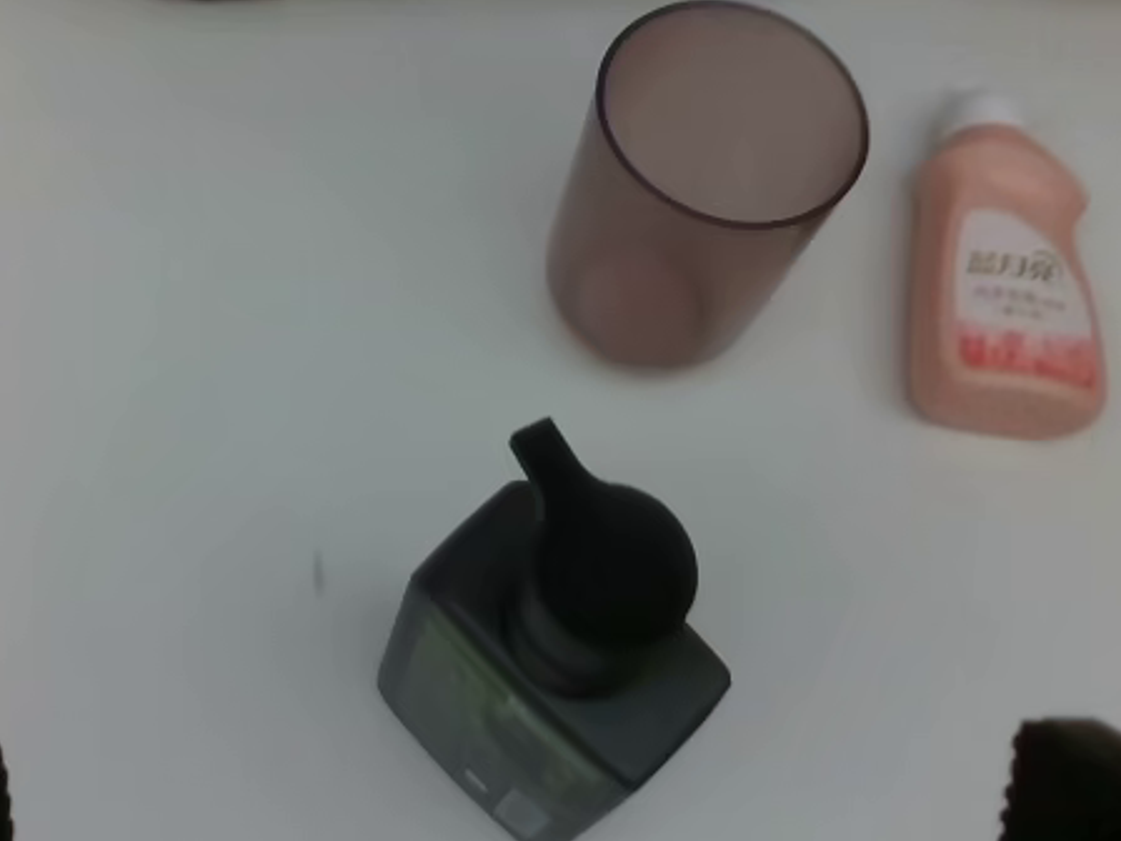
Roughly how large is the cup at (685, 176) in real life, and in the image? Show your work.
Physical size ≈ 11.2 cm
Endpoints: (574, 325), (799, 25)
Size in pixels = sqrt((799 - 574)^2 + (325 - 25)^2) = 375 px
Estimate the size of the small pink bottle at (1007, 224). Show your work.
Physical size ≈ 10.9 cm
Endpoints: (1007, 103), (1007, 434)
Size in pixels = 434 - 103 = 331 px
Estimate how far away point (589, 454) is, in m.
0.457
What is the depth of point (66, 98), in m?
0.492
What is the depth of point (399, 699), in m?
0.394
